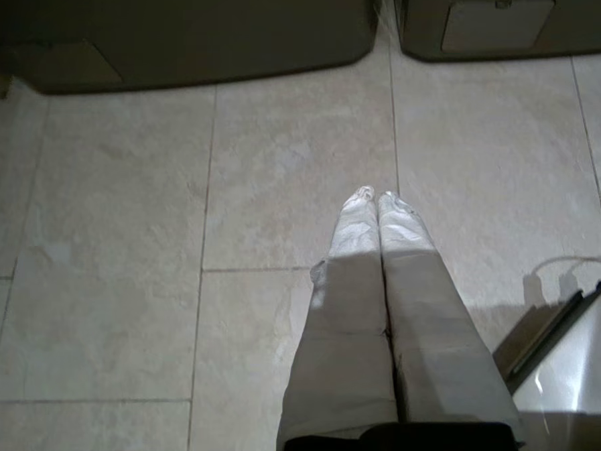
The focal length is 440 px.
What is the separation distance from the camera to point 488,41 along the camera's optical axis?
2.430 feet

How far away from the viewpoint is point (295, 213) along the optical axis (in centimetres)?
75.9

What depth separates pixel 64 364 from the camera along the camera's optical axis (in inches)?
29.11

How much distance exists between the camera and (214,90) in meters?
0.854

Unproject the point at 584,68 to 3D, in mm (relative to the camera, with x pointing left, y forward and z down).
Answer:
(-521, 767, -290)

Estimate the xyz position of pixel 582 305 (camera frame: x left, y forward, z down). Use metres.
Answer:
(-0.299, 0.439, 0.084)

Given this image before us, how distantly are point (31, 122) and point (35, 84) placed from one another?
0.239 ft

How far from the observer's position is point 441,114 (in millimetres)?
776

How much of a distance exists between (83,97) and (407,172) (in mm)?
637

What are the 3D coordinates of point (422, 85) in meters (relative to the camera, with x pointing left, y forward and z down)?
(-0.225, 0.799, -0.260)

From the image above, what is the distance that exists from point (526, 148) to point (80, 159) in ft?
2.646

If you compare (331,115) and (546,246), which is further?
(331,115)

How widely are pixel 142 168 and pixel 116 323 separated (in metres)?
0.278

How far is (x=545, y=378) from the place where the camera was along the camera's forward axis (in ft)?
1.394

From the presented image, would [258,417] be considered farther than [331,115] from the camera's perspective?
No

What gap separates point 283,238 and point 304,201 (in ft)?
0.245

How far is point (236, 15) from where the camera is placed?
27.22 inches

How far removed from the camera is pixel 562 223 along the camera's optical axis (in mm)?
685

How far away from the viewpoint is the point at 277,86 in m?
0.839

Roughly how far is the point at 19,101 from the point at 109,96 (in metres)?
0.181
